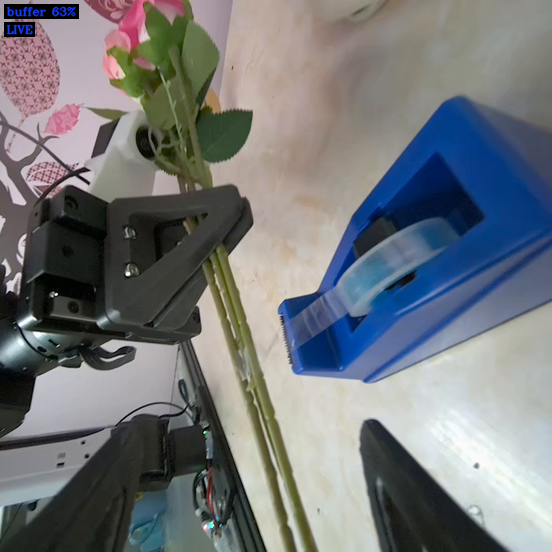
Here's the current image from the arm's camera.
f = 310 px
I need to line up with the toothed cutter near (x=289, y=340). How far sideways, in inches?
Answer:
Right 0.9 in
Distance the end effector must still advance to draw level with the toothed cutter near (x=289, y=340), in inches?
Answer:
3.6 in
